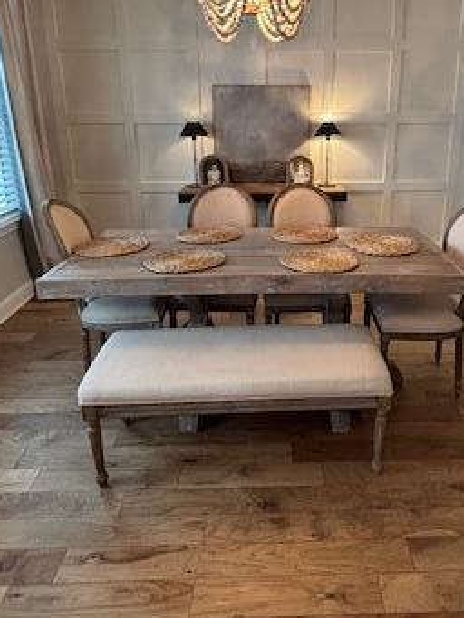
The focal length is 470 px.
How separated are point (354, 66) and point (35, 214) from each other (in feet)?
9.36

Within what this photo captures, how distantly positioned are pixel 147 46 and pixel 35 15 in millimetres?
872

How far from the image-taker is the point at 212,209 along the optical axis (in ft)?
9.54

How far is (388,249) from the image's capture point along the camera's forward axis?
2177mm

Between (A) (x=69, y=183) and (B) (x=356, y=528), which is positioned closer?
(B) (x=356, y=528)

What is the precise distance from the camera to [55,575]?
173cm

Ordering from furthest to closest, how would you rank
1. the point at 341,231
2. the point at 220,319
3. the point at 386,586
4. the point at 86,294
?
the point at 220,319 > the point at 341,231 > the point at 86,294 > the point at 386,586

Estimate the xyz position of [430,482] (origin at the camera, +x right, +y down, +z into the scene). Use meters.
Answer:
(0.80, 0.67, 1.94)

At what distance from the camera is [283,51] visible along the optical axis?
371cm

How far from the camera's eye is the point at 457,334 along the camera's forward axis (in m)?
2.22

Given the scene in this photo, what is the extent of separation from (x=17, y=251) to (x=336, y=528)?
9.90 ft

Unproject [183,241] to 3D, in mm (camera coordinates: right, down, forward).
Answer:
(-237, -365, 2456)

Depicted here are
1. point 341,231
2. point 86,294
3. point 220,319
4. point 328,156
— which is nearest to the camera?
point 86,294

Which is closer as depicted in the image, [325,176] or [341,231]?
[341,231]

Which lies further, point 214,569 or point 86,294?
point 86,294

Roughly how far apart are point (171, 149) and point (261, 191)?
95 cm

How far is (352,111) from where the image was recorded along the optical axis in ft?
12.7

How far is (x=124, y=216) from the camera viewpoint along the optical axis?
4.45 meters

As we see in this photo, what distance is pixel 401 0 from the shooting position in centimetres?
346

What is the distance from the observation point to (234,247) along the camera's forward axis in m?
2.35

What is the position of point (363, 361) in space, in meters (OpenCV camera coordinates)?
(0.52, 0.19, 1.85)

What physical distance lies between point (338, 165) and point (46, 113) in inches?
99.5

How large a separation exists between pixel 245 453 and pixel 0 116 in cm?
288
